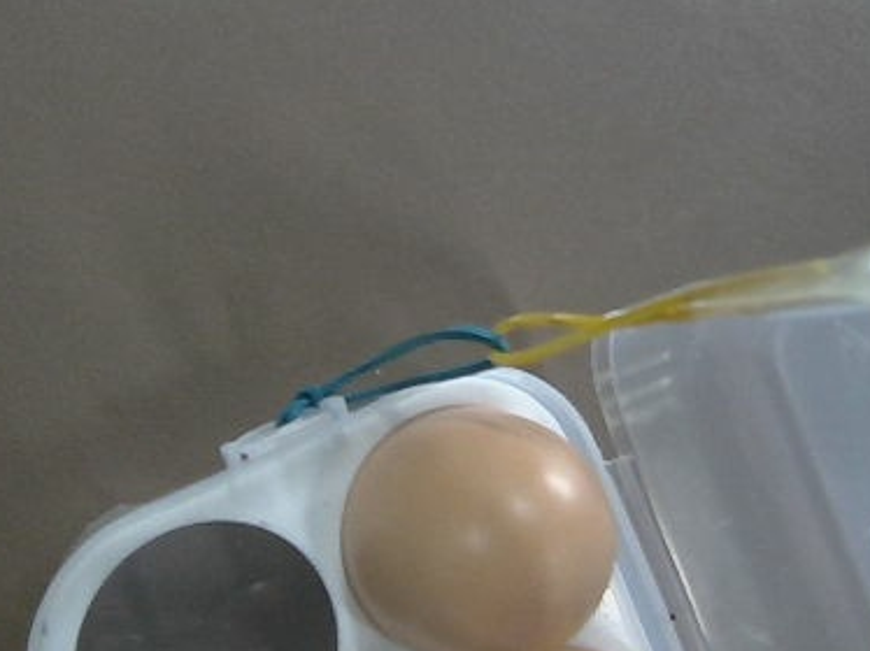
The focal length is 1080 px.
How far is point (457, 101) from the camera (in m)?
0.227
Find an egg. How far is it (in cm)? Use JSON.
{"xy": [480, 540], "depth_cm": 16.1}
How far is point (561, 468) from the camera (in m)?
0.169
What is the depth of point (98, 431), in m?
0.195
